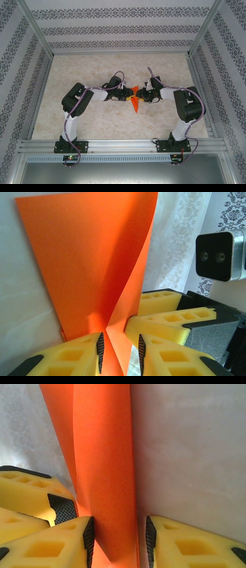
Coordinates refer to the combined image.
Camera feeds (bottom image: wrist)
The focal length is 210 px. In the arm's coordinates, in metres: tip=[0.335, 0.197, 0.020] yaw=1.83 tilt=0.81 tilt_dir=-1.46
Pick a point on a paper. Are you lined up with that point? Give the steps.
Paper: pixel (103, 424)
Spot straight below the gripper: (120, 526)
Offset right in the image ≈ 0.000 m
Offset up in the image ≈ 0.049 m
Image right, in the arm's axes = (cos(yaw), sin(yaw)) = (cos(1.83), sin(1.83)) = (-0.256, 0.967)
Image up, in the arm's axes = (-sin(yaw), cos(yaw)) = (-0.967, -0.256)
Move = offset right × image right + offset up × image up = 0.000 × (-0.256, 0.967) + 0.049 × (-0.967, -0.256) = (-0.047, -0.013) m
Target = tip + move = (0.335, 0.197) + (-0.047, -0.013) = (0.288, 0.184) m
Distance to move = √((-0.047)² + (-0.013)²) = 0.049 m
Lined up (within 0.02 m)? 0.049 ≥ 0.02, so no
